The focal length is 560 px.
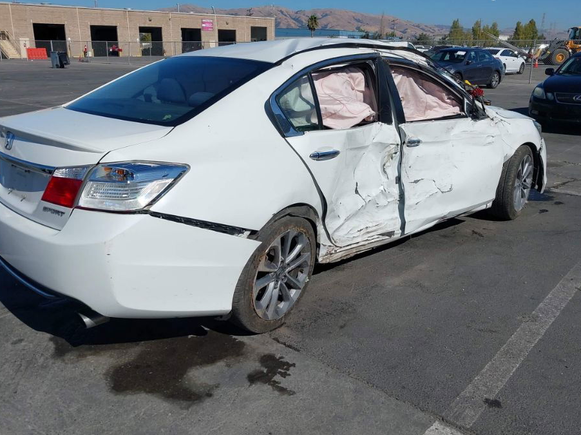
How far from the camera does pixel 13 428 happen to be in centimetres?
263

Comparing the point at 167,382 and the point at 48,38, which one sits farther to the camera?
the point at 48,38

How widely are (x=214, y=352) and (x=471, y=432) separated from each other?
4.73 feet

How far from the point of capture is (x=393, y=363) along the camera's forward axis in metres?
3.19

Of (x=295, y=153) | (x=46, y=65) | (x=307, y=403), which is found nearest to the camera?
(x=307, y=403)

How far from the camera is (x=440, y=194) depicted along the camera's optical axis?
4597 mm

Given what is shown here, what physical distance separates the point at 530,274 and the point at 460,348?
1463 millimetres

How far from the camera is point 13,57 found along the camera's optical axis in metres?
53.0

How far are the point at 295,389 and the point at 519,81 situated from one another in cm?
2643

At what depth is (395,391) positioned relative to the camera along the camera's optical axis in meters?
2.95

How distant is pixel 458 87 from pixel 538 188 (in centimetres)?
194

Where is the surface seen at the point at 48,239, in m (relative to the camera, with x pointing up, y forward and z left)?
(-0.11, 2.83, 1.22)

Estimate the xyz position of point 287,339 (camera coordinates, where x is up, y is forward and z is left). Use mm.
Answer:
(-742, 3454, 18)

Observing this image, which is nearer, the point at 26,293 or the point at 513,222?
the point at 26,293

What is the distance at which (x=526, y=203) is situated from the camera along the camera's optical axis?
6.34 metres

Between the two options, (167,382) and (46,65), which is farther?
(46,65)

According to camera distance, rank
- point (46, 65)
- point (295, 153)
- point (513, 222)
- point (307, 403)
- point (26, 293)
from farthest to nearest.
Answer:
point (46, 65), point (513, 222), point (26, 293), point (295, 153), point (307, 403)

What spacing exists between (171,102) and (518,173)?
3674 millimetres

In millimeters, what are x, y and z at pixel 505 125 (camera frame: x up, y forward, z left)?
(868, 5302, -2021)

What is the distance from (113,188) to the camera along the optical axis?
270 centimetres

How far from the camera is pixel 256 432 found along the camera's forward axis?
2636 millimetres

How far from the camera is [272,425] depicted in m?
2.68

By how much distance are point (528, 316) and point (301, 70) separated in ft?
7.26
